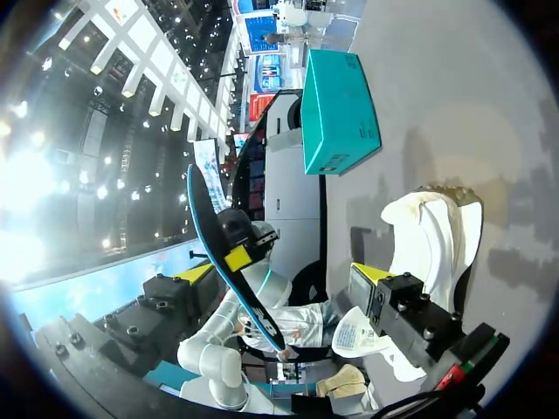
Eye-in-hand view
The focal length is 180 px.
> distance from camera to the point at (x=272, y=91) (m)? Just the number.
5.99
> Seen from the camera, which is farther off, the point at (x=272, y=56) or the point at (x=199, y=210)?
point at (x=272, y=56)
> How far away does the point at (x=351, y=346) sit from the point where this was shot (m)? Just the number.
0.15
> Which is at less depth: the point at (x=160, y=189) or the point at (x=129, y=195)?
point at (x=129, y=195)
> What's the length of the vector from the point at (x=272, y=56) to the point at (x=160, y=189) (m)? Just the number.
6.69
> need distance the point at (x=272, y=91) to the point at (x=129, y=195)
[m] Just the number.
5.94
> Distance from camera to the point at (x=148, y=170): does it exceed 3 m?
yes
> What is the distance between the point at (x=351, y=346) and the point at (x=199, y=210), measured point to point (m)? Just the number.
0.23
